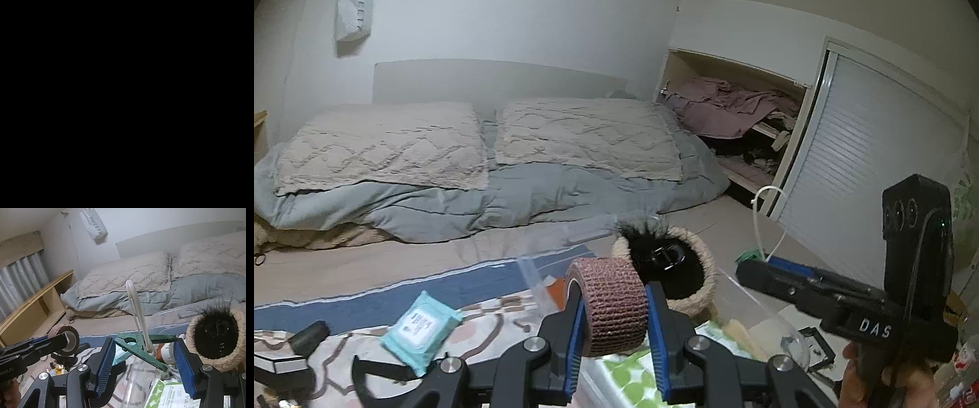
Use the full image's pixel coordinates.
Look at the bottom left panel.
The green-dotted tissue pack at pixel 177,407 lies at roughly 16.7 cm from the camera.
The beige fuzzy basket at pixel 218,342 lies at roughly 21.4 cm from the camera.
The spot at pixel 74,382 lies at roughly 6.8 cm from the camera.
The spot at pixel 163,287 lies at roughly 74.0 cm from the camera.
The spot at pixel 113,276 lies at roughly 91.3 cm from the camera.
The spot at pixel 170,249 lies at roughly 101.2 cm from the camera.
